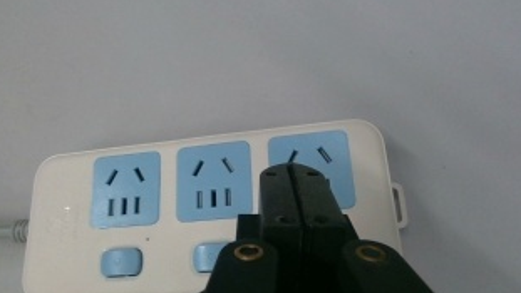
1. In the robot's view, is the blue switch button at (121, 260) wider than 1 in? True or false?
false
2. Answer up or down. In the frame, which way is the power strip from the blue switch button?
up
